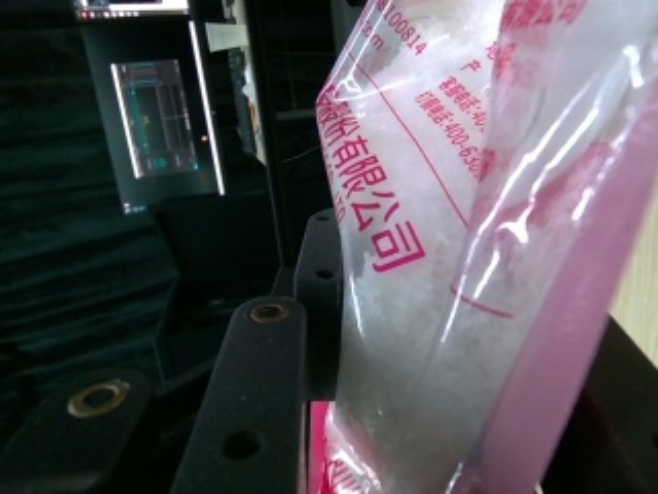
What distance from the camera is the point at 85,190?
204.7 cm

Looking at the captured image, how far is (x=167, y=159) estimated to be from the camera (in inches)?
67.42

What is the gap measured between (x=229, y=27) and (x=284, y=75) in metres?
0.57

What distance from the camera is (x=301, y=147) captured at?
1843 millimetres

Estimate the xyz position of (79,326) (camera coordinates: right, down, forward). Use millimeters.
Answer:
(-1168, 372, 2197)

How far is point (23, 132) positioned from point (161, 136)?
2.313ft

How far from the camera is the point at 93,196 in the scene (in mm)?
2059

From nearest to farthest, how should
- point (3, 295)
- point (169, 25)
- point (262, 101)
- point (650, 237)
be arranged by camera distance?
1. point (650, 237)
2. point (262, 101)
3. point (169, 25)
4. point (3, 295)

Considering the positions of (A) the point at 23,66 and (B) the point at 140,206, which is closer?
(B) the point at 140,206

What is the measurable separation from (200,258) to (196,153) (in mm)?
439

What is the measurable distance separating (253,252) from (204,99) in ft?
2.06

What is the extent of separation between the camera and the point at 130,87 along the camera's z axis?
5.348 ft

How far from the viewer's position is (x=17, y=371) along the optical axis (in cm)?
220.7

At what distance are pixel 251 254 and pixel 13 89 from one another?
45.52 inches

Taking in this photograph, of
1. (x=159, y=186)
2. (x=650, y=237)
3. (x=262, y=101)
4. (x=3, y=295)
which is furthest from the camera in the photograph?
(x=3, y=295)

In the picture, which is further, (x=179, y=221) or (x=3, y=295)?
(x=3, y=295)

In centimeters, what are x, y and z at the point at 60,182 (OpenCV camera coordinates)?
(-115.2, -28.0, 202.4)

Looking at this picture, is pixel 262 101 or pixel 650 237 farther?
pixel 262 101

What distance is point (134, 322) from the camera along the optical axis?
2236 millimetres

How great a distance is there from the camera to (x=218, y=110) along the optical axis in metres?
1.73

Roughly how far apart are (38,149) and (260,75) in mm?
1283

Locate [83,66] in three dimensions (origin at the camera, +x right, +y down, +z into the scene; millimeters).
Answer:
(-1003, -739, 1915)

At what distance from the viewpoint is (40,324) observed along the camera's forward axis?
2.17m
